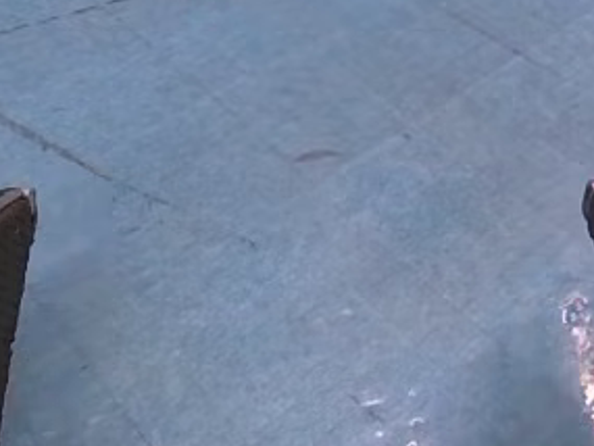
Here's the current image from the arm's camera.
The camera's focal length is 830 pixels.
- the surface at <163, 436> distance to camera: 110 mm
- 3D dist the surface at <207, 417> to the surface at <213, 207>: 36 mm
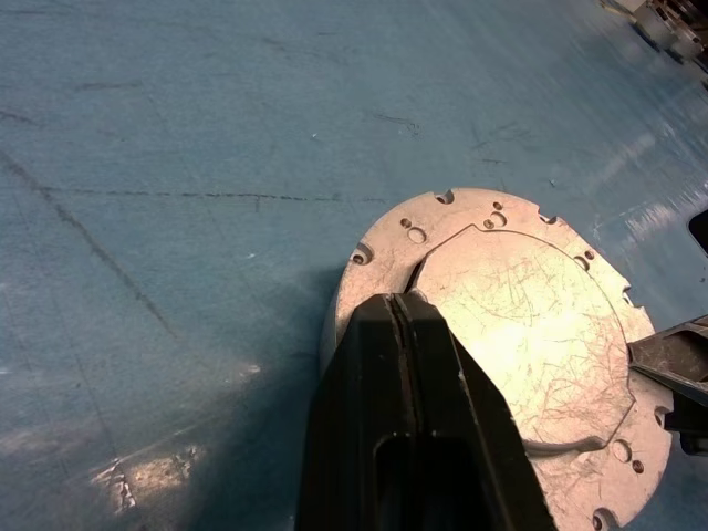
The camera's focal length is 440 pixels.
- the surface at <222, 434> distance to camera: 105 mm
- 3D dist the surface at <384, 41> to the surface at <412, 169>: 97 mm
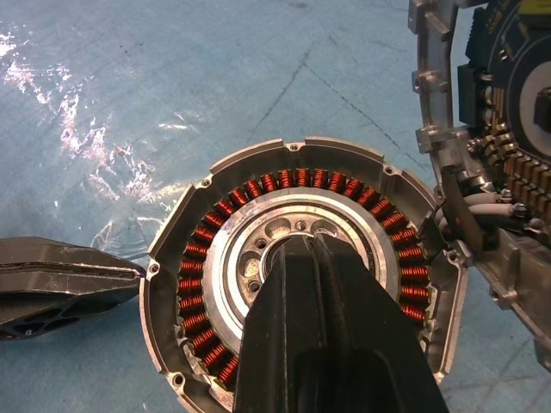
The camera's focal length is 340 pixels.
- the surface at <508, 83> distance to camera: 73 mm
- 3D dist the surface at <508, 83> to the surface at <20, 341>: 187 mm
